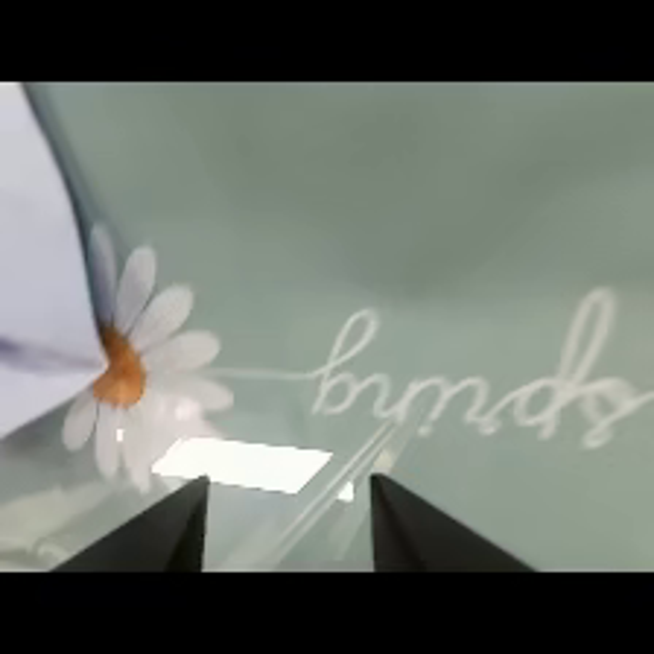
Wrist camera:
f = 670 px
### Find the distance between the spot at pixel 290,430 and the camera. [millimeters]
About 246 millimetres

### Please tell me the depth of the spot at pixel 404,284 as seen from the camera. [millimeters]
About 198 millimetres

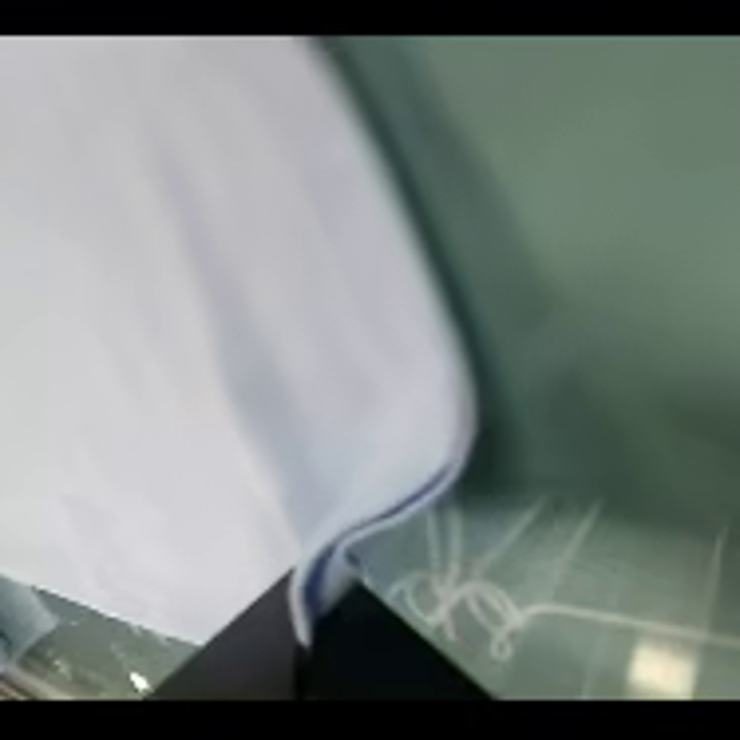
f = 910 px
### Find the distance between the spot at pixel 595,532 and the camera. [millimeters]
About 155 millimetres

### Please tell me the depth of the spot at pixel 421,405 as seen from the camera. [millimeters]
About 163 millimetres

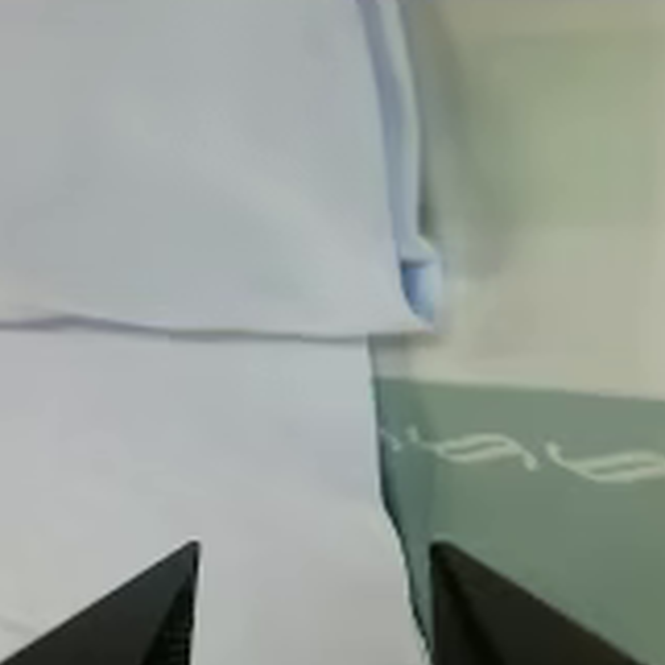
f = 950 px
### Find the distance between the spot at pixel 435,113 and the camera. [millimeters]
About 206 millimetres

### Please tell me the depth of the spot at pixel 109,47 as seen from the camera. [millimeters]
About 232 millimetres

